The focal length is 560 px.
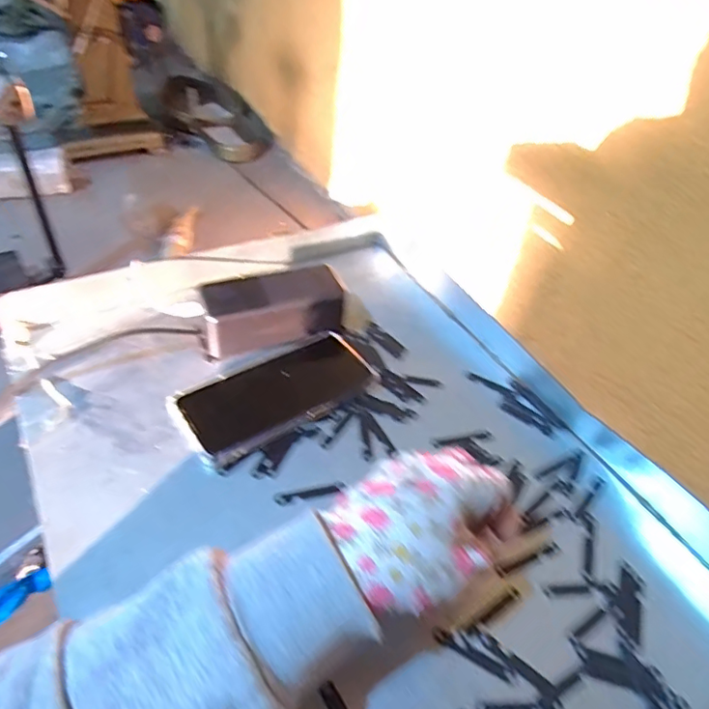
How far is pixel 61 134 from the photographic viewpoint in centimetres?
223.7

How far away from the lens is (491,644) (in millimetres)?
341

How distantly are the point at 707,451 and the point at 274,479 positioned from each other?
3.585 ft

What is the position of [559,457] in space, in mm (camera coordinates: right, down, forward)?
(167, 84, 451)

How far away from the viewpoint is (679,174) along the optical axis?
104.7 centimetres

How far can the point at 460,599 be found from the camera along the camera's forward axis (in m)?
0.36

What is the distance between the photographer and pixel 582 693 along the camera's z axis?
328mm

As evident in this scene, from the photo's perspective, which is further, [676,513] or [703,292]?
[703,292]

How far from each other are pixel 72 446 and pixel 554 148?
3.957ft

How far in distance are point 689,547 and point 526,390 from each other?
0.554ft

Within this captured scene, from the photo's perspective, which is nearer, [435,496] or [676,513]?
[435,496]

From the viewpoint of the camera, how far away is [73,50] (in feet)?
6.54

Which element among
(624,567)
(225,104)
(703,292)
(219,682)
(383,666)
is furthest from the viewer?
(225,104)

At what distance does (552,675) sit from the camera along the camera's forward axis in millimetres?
333

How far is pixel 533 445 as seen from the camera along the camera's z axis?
0.46m

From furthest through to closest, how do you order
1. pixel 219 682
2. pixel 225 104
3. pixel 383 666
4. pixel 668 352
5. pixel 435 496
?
pixel 225 104 > pixel 668 352 > pixel 383 666 > pixel 435 496 > pixel 219 682

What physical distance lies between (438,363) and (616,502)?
18.7 centimetres

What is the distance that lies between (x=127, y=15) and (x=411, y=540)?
2335mm

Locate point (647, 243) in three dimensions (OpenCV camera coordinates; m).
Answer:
(0.609, -0.230, 1.154)

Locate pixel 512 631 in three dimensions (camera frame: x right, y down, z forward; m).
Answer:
(0.099, 0.173, 0.348)

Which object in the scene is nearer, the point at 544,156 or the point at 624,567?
the point at 624,567

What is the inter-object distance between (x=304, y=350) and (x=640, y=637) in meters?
0.33

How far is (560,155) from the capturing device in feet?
4.10
